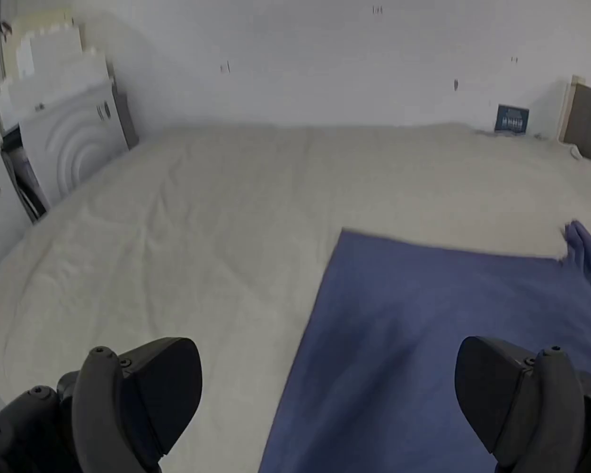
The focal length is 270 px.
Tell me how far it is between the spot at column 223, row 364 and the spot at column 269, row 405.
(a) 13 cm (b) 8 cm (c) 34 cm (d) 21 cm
b
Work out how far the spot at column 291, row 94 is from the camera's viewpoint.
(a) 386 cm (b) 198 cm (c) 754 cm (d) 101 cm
d
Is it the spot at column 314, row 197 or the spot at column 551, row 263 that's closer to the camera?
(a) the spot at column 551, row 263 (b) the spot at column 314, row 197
a
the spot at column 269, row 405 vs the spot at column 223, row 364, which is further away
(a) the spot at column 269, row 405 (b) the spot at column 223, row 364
b
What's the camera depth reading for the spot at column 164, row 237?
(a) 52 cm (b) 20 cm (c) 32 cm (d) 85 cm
a
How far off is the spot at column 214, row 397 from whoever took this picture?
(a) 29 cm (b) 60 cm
a
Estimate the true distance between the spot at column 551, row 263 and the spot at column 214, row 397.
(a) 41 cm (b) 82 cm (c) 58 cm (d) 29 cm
c
